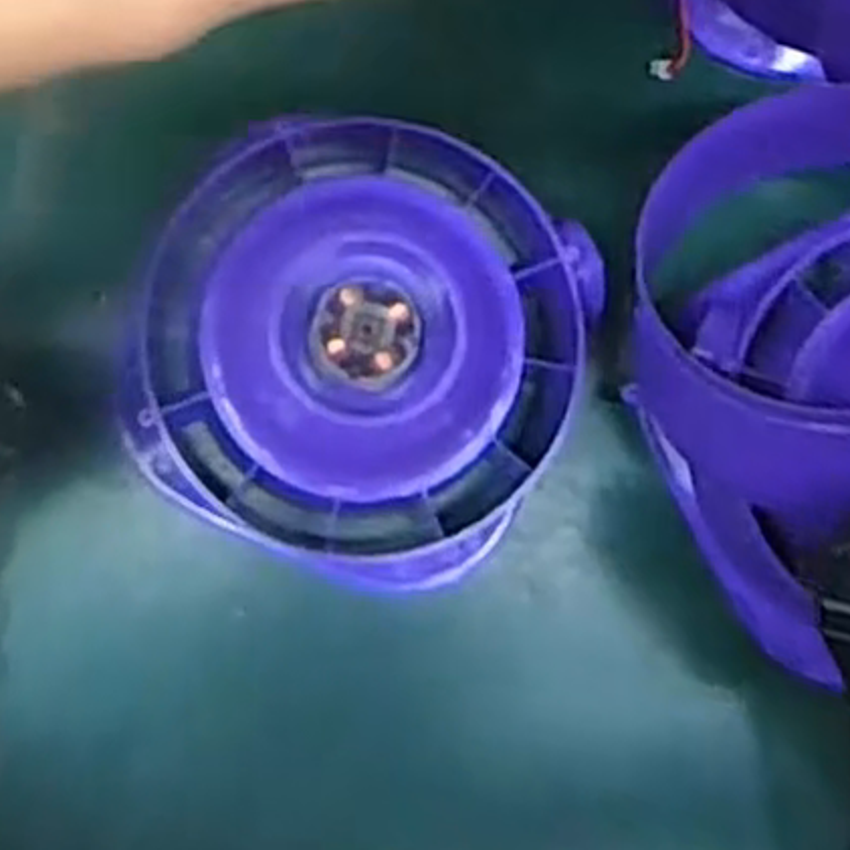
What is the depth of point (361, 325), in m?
0.39
